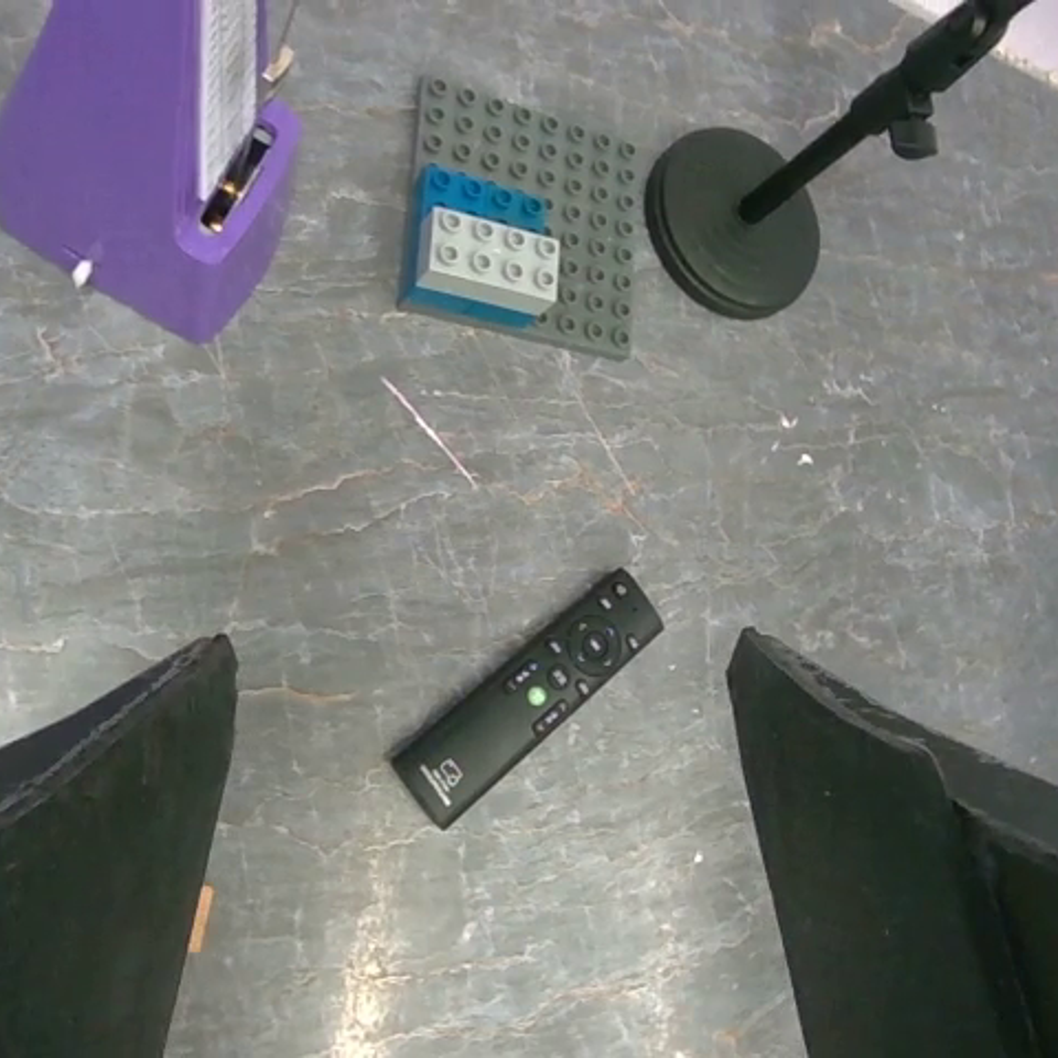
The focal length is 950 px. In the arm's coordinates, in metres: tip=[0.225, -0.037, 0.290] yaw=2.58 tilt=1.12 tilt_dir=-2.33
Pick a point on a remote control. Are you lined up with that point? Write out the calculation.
Remote control: pixel (527, 693)
Spot straight below the gripper: (235, 700)
Error right in the picture ≈ 0.131 m
Error up in the picture ≈ 0.004 m
Picture right, in the arm's axes = (cos(yaw), sin(yaw)) = (cos(2.58), sin(2.58)) = (-0.846, 0.533)
Picture up, in the arm's axes = (-sin(yaw), cos(yaw)) = (-0.533, -0.846)
Move = error right · picture right + error up · picture up = 0.131 · (-0.846, 0.533) + 0.004 · (-0.533, -0.846) = (-0.113, 0.066) m
Goal = tip + move = (0.225, -0.037) + (-0.113, 0.066) = (0.112, 0.029) m
Distance to move = √((-0.113)² + 0.066²) = 0.131 m
Lined up (within 0.02 m)? 0.131 ≥ 0.02, so no
